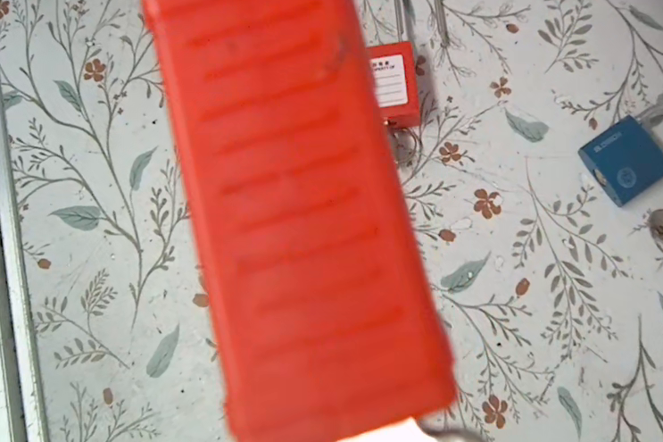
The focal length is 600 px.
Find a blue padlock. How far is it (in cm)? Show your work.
Pixel: (629, 161)
Edge pixels: (622, 120), (662, 176)
Size in the image = sqrt((662 - 622)^2 + (176 - 120)^2) = 69 px
Physical size ≈ 3.6 cm
Depth = focal length * physical size / size in the image = 600 * 3.6 / 69 = 31.3 cm
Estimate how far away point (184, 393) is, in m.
0.337
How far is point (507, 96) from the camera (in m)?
0.366
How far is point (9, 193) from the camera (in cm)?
38.5
